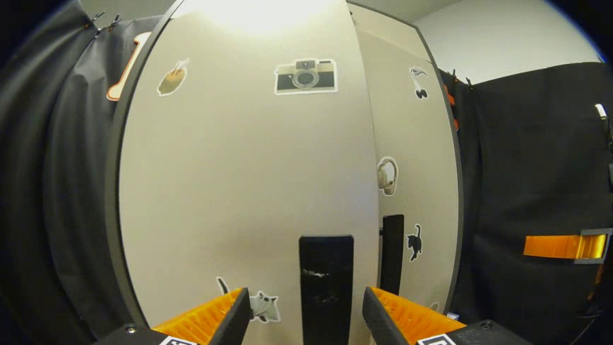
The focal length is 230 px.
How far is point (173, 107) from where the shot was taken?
0.168m

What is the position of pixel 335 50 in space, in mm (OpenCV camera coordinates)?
(24, -116, 163)

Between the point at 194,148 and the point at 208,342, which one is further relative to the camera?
the point at 194,148

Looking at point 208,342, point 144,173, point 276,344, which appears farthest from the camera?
point 144,173

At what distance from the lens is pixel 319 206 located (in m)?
0.142

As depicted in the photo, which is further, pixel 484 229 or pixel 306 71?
pixel 484 229

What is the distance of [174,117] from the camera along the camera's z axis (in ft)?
0.544

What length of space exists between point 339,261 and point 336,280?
0.051 ft

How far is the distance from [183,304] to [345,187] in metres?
0.170

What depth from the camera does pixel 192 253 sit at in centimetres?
14.5

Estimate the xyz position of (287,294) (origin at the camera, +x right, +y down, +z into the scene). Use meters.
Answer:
(-0.013, 0.094, 0.133)

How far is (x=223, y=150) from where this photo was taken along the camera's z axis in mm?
155

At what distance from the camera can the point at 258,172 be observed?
0.150 m

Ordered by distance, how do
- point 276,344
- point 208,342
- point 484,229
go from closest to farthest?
point 208,342, point 276,344, point 484,229

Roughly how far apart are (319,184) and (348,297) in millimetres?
89

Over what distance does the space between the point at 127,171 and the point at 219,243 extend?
0.121 meters

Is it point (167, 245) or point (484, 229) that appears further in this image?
point (484, 229)

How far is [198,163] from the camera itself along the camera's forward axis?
156 mm

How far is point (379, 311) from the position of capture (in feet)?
0.327

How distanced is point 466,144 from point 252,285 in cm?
89.6

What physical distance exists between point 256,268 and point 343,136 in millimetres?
117

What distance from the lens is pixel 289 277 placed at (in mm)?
135

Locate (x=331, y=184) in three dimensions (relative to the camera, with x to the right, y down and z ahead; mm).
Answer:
(16, 9, 143)
